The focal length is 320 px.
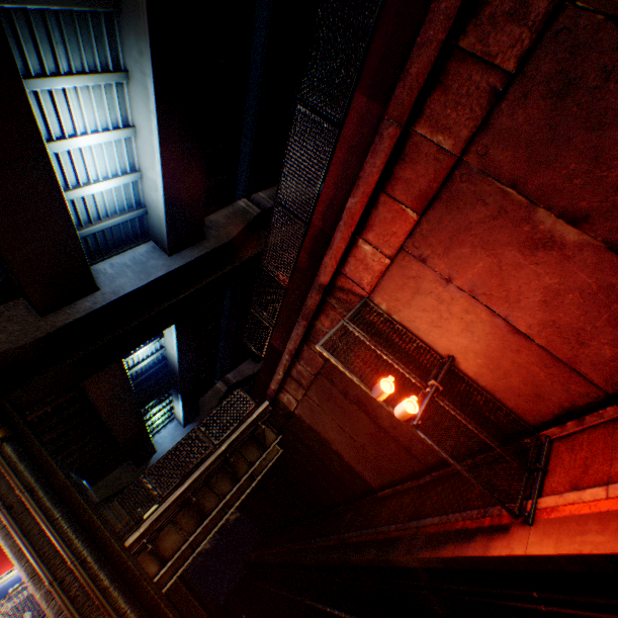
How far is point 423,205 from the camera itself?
6.08 metres

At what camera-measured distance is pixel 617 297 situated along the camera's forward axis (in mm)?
5028

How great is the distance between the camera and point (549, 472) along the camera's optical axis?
6229mm

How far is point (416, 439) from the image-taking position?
33.0 ft

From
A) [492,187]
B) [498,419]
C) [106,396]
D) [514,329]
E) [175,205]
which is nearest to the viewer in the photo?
[492,187]

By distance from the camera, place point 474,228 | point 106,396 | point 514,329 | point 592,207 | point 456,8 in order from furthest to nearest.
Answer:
point 106,396
point 514,329
point 474,228
point 592,207
point 456,8

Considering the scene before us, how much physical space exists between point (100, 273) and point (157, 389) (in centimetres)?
1595

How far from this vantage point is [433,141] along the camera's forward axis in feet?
17.7

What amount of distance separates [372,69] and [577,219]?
4121 millimetres

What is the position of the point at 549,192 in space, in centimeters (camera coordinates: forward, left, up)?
(486, -361, 175)

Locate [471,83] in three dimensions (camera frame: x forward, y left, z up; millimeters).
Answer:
(4699, -2378, 3303)

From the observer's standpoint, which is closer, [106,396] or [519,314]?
[519,314]

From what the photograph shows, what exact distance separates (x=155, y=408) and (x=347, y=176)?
28960mm

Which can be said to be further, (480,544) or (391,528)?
(391,528)

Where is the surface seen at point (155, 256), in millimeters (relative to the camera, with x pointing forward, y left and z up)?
(15027, 7186, 2467)

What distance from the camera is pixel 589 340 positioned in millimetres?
5594

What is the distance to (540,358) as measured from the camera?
6298 mm

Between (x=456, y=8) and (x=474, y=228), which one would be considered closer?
(x=456, y=8)

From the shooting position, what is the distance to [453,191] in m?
5.66

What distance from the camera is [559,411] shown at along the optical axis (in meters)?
6.62

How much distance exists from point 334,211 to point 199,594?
36.3 meters

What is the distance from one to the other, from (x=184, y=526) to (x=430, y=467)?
33.4ft

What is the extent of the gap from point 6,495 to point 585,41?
1579 centimetres
